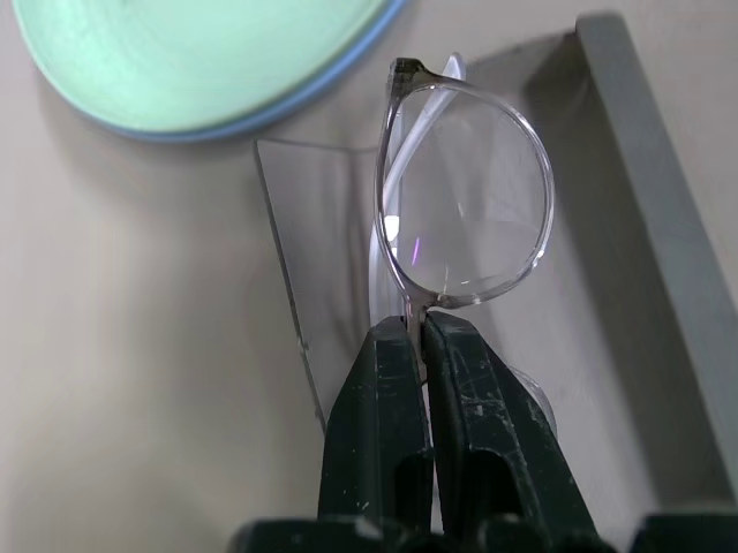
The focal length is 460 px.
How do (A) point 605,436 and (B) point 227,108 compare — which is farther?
(B) point 227,108

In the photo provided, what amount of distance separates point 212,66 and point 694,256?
181 mm

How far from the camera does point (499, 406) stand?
0.068 m

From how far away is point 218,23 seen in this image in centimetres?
19.0

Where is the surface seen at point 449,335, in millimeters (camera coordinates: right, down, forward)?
(15, 10, 84)

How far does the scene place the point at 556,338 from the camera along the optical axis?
0.137 m

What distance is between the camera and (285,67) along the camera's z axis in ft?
0.557

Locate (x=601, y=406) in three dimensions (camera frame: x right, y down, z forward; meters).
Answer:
(0.067, 0.037, 0.131)

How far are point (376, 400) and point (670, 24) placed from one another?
0.148 meters

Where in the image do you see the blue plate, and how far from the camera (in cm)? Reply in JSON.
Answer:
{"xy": [311, 90], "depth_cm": 16.9}

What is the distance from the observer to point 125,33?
0.661 feet

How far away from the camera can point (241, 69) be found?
178mm

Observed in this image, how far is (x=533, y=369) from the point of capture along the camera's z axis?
13.8 cm

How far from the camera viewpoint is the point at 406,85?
113 millimetres

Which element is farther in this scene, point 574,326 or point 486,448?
point 574,326

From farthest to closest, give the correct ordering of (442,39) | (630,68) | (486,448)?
(442,39) > (630,68) > (486,448)

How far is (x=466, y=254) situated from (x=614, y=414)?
6.4 cm
